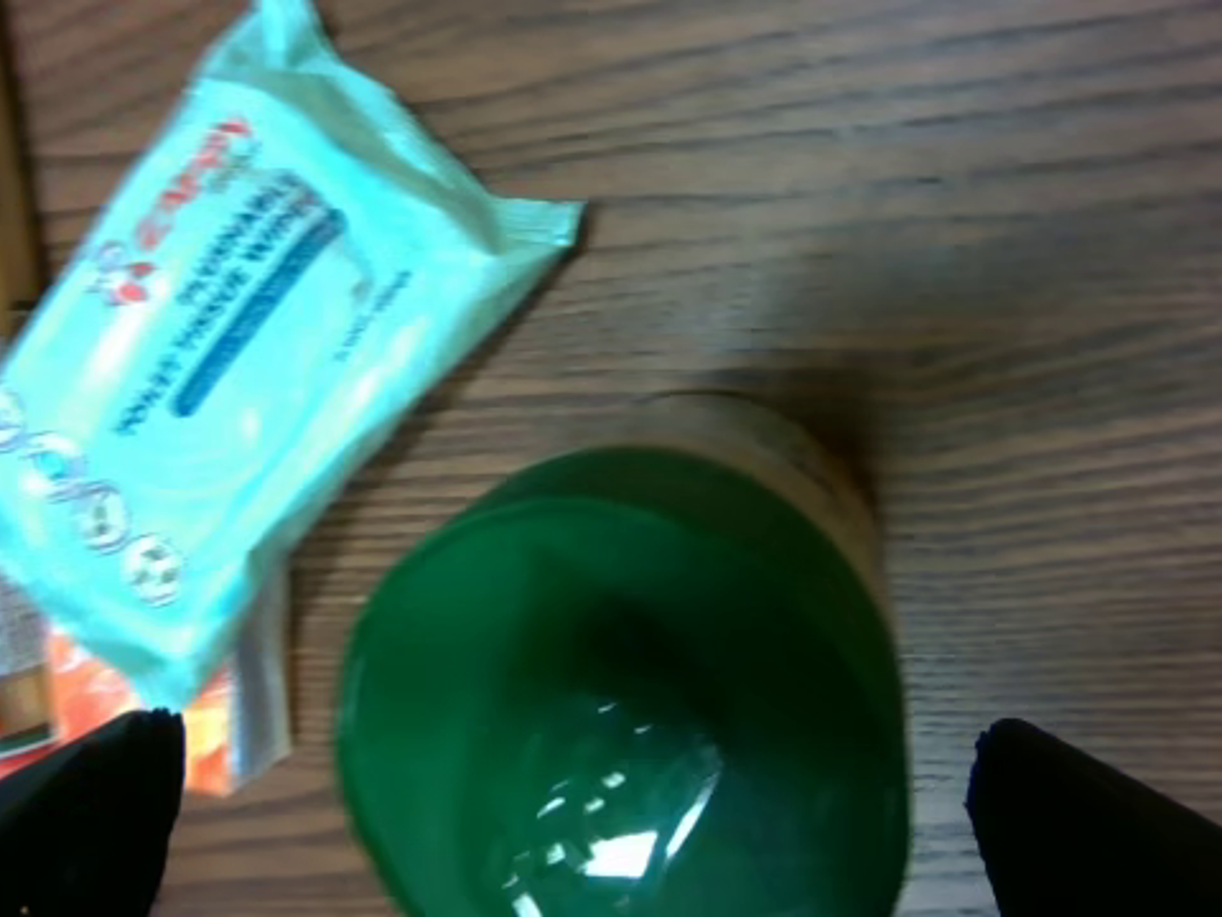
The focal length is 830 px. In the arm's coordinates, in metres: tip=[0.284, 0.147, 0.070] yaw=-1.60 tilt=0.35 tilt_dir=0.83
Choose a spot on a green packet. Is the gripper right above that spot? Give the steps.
Green packet: pixel (301, 266)
Spot straight below the gripper: (579, 758)
Gap right in the picture: about -0.069 m
Gap up in the picture: about 0.057 m
Picture right, in the arm's axes = (cos(yaw), sin(yaw)) = (cos(-1.60), sin(-1.60)) = (-0.029, -1.000)
Picture up, in the arm's axes = (-sin(yaw), cos(yaw)) = (1.000, -0.029)
Move = gap right * picture right + gap up * picture up = -0.069 * (-0.029, -1.000) + 0.057 * (1.000, -0.029) = (0.059, 0.067) m
Target = tip + move = (0.284, 0.147) + (0.059, 0.067) = (0.343, 0.214) m
Distance to move = sqrt(0.059^2 + 0.067^2) = 0.089 m
Lined up (within 0.02 m)? 0.089 >= 0.02, so no
